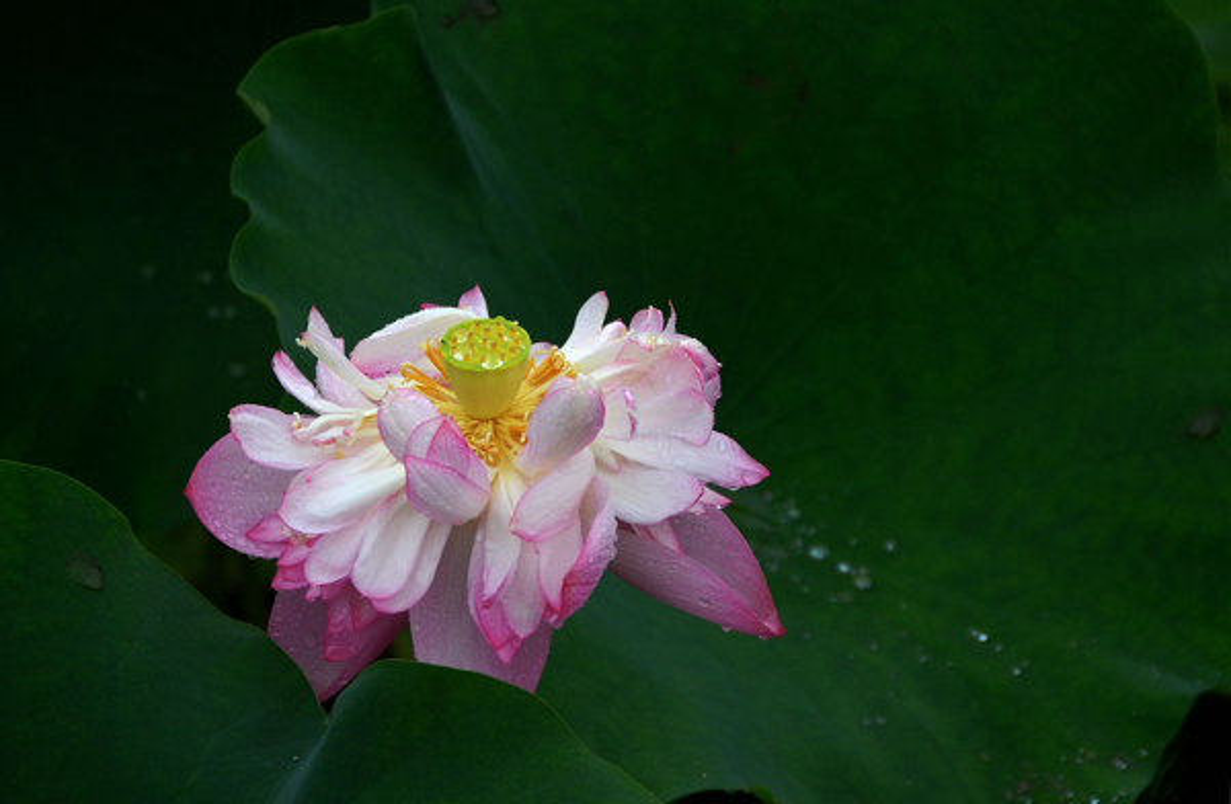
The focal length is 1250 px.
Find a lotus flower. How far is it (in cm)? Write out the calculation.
Pixel: (483, 489)
Endpoints: (195, 509), (762, 468)
Size in pixels = √((762 − 195)² + (509 − 468)²) = 568 px
Actual size ≈ 18.8 cm
Distance = focal length × actual size / size in pixels = 1250 × 18.8 / 568 = 41.4 cm
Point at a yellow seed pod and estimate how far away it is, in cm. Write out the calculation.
Pixel: (485, 364)
Endpoints: (485, 417), (487, 318)
Size in pixels = √((487 − 485)² + (417 − 318)²) = 99 px
Actual size ≈ 3.3 cm
Distance = focal length × actual size / size in pixels = 1250 × 3.3 / 99 = 41.7 cm
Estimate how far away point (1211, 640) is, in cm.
53.3
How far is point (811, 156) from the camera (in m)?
0.597
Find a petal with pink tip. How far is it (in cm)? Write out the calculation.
Pixel: (702, 573)
Endpoints: (620, 536), (776, 610)
Size in pixels = √((776 − 620)² + (610 − 536)²) = 173 px
Actual size ≈ 5.9 cm
Distance = focal length × actual size / size in pixels = 1250 × 5.9 / 173 = 42.6 cm
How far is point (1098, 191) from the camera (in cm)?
57.9
